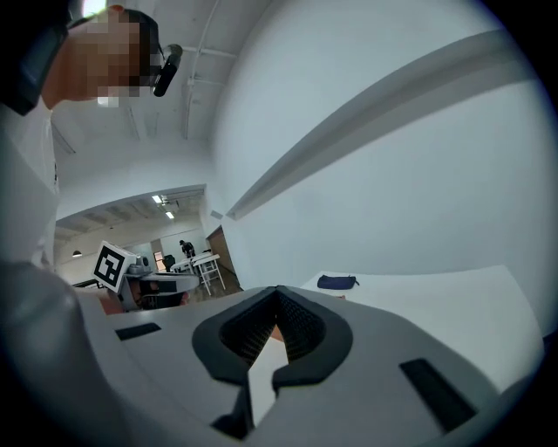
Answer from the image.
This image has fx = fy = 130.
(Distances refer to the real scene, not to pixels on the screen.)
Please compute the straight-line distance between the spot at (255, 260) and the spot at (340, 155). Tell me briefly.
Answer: About 1746 mm.
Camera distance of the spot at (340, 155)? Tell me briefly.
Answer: The depth is 653 mm.
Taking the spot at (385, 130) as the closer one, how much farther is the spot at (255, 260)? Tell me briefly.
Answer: It's 1521 mm deeper.
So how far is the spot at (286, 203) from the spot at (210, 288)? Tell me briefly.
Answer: About 3069 mm, straight-line.
